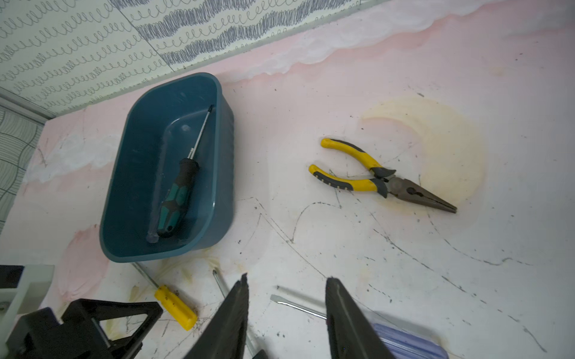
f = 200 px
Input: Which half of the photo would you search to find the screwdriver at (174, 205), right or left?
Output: left
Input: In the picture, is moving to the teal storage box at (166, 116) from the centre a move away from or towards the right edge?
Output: away from
